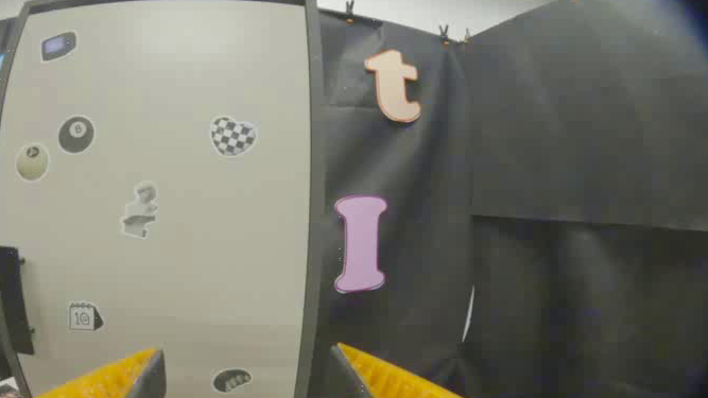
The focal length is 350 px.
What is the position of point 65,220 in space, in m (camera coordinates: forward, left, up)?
(0.263, 0.288, -0.019)

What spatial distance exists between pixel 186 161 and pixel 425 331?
949mm

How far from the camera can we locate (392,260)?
0.968 metres

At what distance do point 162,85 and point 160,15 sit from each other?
110mm

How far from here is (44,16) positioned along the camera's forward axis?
0.246 meters

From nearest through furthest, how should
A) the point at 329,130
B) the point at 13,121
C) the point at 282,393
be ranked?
the point at 13,121 → the point at 282,393 → the point at 329,130

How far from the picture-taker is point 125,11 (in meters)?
0.286

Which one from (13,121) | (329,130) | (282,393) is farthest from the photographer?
(329,130)

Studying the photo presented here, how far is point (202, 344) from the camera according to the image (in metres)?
0.317

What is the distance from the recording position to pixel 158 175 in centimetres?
30.5

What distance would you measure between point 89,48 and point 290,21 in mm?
236

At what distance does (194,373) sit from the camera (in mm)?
312

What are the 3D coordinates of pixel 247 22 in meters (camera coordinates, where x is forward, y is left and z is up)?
(0.343, 0.102, 0.237)

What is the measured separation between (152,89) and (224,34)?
110mm

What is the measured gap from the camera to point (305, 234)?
36.5cm

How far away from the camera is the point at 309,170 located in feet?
1.205

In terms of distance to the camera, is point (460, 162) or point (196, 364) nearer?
point (196, 364)

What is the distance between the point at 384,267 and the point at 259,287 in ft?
2.142

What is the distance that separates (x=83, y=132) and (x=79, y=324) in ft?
0.803

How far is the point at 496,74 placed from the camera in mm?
909

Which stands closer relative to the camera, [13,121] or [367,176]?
[13,121]

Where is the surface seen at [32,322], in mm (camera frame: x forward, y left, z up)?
(236, 342, -156)

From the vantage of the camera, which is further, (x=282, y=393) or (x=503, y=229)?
(x=503, y=229)
